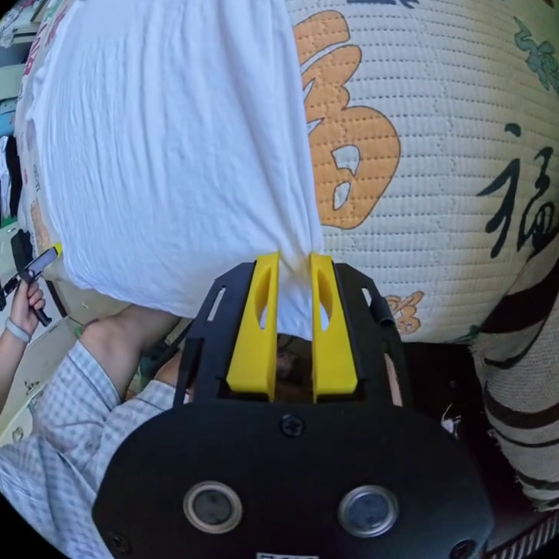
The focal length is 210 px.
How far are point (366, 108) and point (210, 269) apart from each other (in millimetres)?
175

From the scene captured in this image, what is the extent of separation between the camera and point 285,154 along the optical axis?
0.122m

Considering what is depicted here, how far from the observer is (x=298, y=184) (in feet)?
0.425

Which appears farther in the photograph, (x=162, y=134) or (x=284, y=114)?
(x=162, y=134)

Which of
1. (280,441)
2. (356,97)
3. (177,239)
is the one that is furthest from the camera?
(177,239)

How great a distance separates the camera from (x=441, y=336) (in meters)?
0.170

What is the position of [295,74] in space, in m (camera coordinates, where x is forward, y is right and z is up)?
(0.093, 0.007, 0.124)

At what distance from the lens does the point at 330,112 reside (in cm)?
10.4

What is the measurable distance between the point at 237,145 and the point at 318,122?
0.058m

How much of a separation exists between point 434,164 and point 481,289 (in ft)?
0.369

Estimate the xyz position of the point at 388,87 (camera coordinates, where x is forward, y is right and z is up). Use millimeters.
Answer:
(85, 64, 114)

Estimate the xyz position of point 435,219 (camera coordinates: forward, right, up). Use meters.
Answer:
(0.117, 0.104, 0.039)

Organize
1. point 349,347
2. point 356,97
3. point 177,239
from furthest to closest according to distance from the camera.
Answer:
point 177,239 → point 356,97 → point 349,347

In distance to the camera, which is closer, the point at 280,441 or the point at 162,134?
the point at 280,441

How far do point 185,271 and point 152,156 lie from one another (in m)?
0.112

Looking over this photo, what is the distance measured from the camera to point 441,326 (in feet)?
0.528

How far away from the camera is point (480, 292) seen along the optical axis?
0.131m

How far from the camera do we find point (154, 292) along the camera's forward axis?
239 millimetres

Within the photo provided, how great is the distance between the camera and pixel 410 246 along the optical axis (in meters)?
0.131

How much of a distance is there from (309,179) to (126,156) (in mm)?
180

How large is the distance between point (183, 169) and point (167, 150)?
0.024 m

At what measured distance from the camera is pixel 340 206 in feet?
0.433

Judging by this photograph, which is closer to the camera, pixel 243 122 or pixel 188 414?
pixel 188 414
